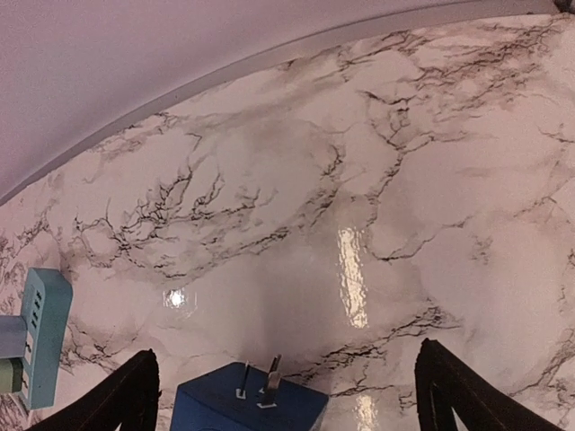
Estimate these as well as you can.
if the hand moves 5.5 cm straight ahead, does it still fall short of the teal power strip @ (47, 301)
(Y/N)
Y
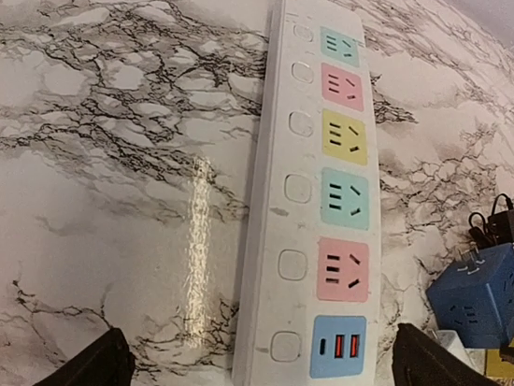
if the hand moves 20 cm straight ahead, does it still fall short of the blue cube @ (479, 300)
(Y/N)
N
